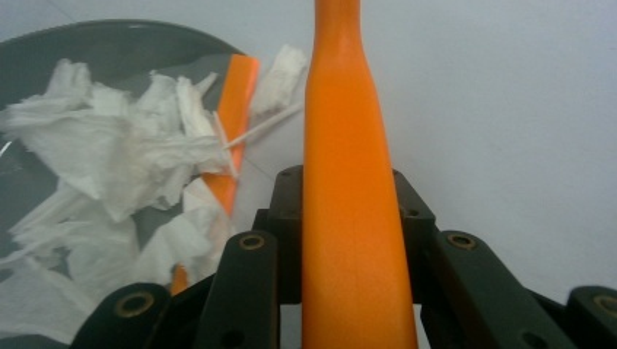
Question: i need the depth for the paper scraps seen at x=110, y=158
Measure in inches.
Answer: 6.3 inches

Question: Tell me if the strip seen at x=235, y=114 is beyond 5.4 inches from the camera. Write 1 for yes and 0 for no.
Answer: 1

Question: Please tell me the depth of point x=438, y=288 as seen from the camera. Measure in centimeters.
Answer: 6.9 centimeters

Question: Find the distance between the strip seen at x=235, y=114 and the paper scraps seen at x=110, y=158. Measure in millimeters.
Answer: 68 millimeters

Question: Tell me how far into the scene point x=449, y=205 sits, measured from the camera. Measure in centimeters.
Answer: 14.8 centimeters

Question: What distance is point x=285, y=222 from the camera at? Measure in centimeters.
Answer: 7.9 centimeters

